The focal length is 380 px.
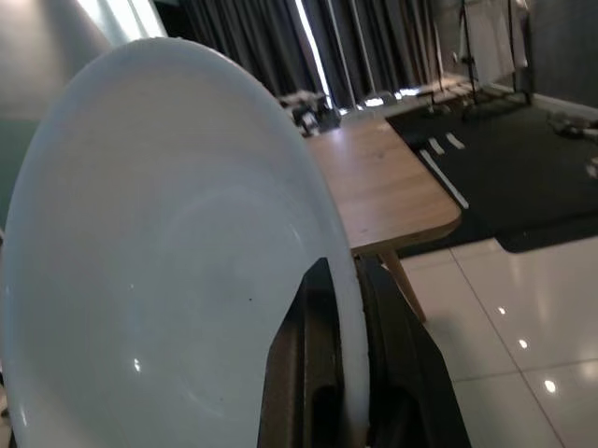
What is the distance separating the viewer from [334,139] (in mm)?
873

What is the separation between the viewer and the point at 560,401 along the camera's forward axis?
0.90 m

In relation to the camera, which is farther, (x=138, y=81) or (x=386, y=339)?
(x=138, y=81)

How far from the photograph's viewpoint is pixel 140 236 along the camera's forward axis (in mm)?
147

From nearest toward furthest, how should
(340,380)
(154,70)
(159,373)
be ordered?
(340,380) → (154,70) → (159,373)

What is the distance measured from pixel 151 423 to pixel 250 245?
0.240 ft

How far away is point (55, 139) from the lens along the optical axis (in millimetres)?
129

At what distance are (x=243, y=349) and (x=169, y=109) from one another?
0.08 m

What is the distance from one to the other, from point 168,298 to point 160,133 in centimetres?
6.1

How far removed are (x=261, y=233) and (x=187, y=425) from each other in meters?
0.07

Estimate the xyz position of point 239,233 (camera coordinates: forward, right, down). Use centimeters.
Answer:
(12.5, -1.9, 0.5)

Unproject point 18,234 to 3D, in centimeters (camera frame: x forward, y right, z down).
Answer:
(14.0, -10.2, 0.6)

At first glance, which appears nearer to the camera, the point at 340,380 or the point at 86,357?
the point at 340,380

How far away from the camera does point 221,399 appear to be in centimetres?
13.0

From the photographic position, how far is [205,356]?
0.14 m

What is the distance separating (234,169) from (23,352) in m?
0.10

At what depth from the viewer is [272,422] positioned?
6.3 centimetres

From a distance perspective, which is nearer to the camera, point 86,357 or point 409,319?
point 409,319

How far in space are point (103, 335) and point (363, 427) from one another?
0.12 m

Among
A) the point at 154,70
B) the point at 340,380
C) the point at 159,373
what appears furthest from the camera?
the point at 159,373

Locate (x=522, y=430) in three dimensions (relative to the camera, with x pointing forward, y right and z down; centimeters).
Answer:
(86.9, 51.3, 48.1)

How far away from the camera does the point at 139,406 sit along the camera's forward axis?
13.7 centimetres

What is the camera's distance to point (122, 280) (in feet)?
0.49
